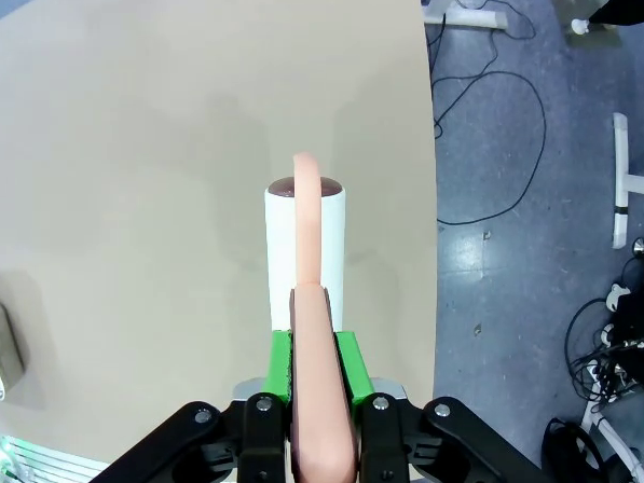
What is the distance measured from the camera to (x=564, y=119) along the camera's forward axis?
1.013 meters

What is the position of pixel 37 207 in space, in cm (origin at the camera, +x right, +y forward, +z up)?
(-31.5, 35.3, 4.0)

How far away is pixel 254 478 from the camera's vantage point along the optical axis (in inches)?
2.98

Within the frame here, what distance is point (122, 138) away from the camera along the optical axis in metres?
0.334

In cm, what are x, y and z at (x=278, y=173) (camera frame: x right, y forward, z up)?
(-3.7, 33.4, 5.9)

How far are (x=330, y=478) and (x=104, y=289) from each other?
361 mm

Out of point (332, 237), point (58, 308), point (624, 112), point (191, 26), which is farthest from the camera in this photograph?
point (624, 112)

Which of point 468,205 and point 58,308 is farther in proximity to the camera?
point 468,205

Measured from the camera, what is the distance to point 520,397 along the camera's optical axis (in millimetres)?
1198

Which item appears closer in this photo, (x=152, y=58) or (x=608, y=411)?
(x=152, y=58)

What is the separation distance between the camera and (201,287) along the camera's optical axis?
0.358 meters

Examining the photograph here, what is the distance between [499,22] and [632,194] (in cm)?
73.1

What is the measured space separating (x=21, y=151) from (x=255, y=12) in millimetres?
299

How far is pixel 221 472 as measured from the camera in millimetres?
98

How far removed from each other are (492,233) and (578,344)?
55.9 centimetres

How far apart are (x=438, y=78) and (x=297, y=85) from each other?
0.851 meters

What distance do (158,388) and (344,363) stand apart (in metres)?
0.343

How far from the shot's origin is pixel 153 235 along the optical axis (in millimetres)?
351

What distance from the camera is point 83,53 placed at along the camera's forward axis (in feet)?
1.043

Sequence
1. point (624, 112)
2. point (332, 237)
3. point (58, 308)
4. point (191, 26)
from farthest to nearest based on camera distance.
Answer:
point (624, 112), point (58, 308), point (191, 26), point (332, 237)

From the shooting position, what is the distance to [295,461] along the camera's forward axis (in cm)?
9.3

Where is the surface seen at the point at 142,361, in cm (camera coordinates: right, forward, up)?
(-19.4, 38.0, -12.8)

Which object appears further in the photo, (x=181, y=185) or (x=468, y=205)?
(x=468, y=205)
